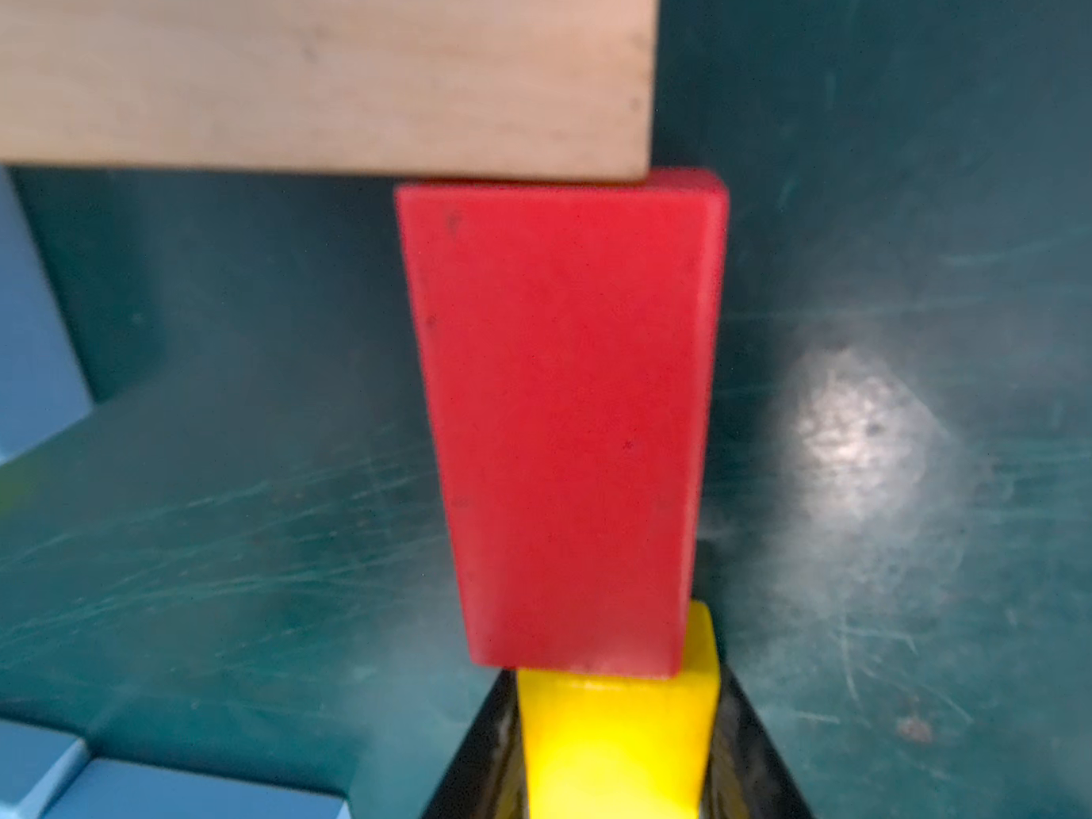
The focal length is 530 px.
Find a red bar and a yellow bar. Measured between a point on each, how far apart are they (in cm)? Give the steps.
Red bar: pixel (588, 522), depth ≈ 5.7 cm
Yellow bar: pixel (614, 733), depth ≈ 7.7 cm
Offset across the image ≈ 3.2 cm
Depth offset = 7.7 - 5.7 = 2.0 cm
Total distance = √(offset across the image² + depth offset²) = √(3.2² + 2.0²) = 3.8 cm
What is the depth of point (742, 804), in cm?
6.8
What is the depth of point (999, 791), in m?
0.10
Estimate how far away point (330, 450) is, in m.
0.08
